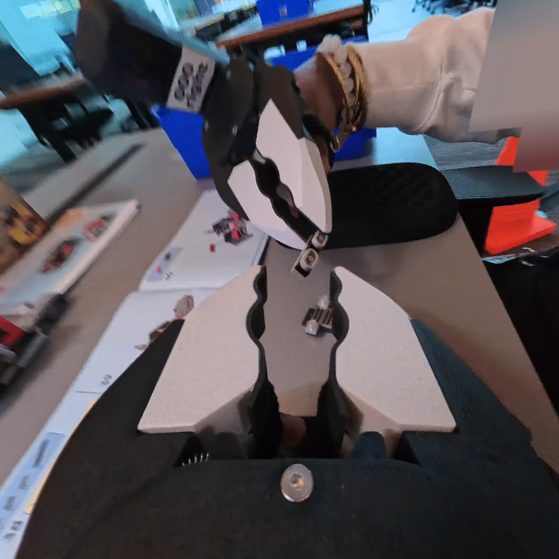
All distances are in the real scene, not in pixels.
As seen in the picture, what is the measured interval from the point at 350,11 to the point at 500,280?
5.264 ft

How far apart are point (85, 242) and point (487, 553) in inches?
18.62

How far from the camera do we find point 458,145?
1.73 m

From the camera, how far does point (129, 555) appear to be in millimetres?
42

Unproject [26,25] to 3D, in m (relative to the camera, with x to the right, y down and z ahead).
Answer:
(-3.350, -3.376, 4.142)

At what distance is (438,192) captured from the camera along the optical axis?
257 mm

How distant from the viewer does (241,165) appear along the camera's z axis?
207 millimetres

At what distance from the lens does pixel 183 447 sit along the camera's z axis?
5.9 cm

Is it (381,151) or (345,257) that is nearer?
(345,257)

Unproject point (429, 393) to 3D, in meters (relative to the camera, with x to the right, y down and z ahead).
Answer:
(0.037, 0.028, 0.065)

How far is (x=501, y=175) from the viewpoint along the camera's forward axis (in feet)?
1.29

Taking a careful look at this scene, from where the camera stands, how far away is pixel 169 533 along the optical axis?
0.142ft

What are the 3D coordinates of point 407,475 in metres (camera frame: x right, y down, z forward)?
(0.023, 0.035, 0.047)

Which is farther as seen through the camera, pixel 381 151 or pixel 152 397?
pixel 381 151

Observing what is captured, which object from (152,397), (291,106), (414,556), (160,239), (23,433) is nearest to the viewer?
(414,556)

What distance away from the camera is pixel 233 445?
0.06 meters

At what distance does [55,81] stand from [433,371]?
9.358 feet

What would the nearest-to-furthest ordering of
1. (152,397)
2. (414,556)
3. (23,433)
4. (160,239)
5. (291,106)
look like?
(414,556) → (152,397) → (291,106) → (23,433) → (160,239)

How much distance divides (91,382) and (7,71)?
3.23 meters

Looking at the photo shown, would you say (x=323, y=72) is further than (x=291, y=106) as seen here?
Yes

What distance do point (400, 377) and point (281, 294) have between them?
0.18m

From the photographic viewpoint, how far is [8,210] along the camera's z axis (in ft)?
1.32

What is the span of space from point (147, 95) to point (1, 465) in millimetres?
267
